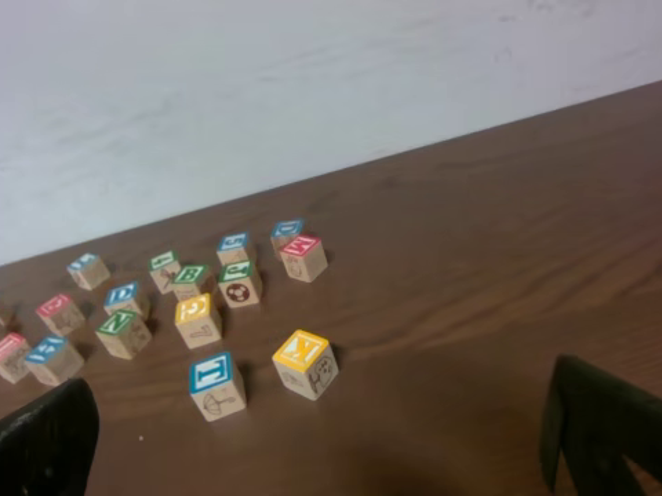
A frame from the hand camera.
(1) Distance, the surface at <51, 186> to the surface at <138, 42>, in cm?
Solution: roughly 23.1 cm
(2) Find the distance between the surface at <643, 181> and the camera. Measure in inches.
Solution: roughly 16.8 in
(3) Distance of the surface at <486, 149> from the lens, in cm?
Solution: roughly 56.2 cm
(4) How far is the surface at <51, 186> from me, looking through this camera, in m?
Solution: roughly 0.582 m
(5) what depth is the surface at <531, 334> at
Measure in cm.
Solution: roughly 30.7 cm
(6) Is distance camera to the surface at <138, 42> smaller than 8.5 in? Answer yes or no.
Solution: no
